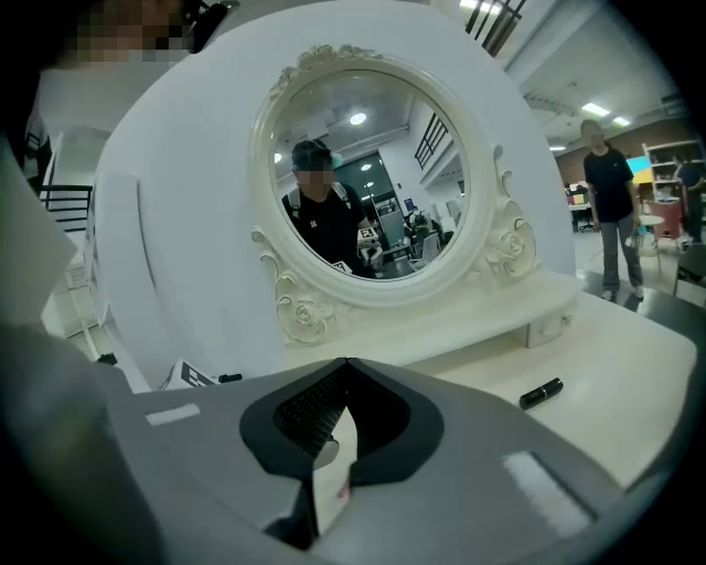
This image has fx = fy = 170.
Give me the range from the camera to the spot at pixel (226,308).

around 18.2 in

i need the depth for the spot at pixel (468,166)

around 11.3 in

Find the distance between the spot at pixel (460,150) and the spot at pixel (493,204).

around 5.8 in

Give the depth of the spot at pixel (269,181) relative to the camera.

around 13.5 in

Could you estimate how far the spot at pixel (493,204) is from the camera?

around 10.7 in

